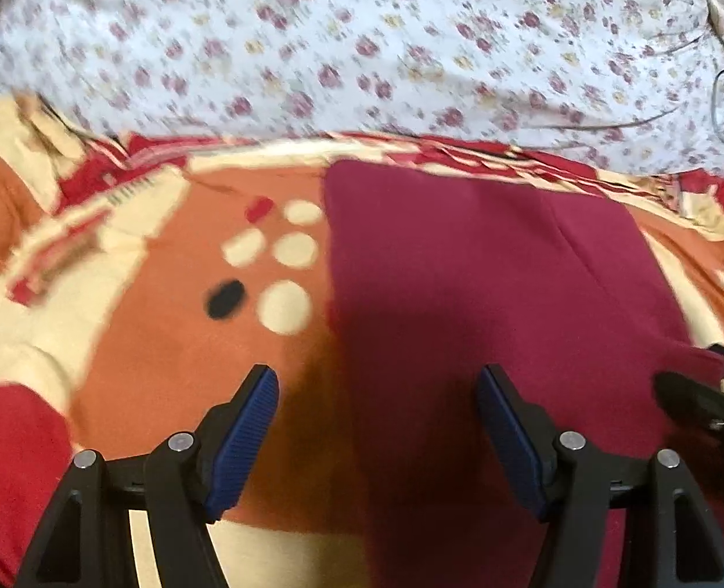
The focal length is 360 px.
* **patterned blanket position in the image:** 147,328
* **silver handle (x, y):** Not found.
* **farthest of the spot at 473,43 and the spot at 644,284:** The spot at 473,43.
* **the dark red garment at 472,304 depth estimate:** 5.8 in.
